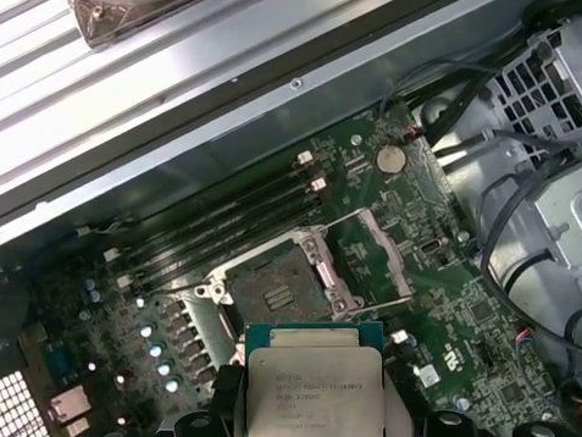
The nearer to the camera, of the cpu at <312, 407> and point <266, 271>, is the cpu at <312, 407>.
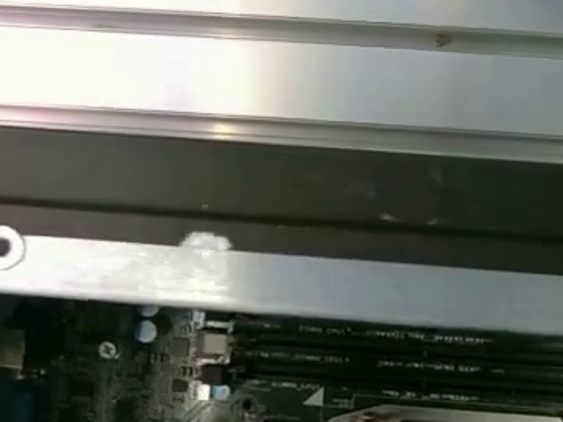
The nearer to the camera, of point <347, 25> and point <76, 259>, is point <76, 259>.
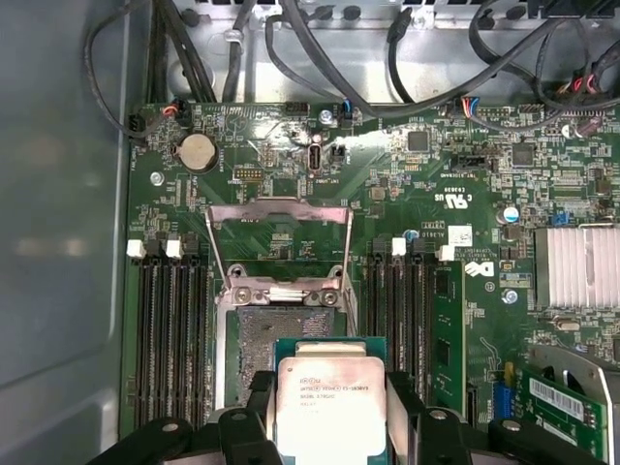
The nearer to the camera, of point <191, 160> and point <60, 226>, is point <60, 226>.
